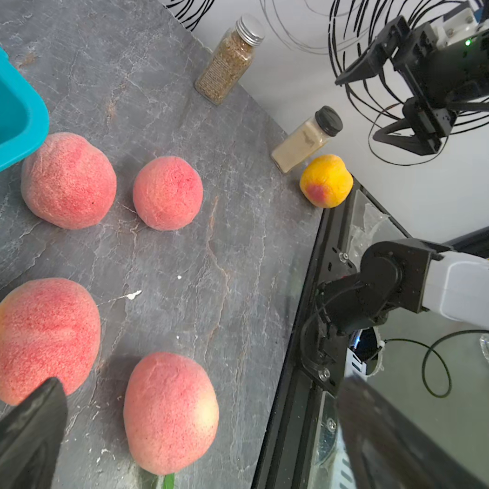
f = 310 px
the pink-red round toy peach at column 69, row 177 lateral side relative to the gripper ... Left.
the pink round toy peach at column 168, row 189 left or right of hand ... Left.
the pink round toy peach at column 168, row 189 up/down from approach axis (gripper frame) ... 1.1in down.
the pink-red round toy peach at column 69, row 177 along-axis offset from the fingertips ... 6.8in.
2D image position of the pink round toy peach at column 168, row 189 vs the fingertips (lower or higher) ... Higher.
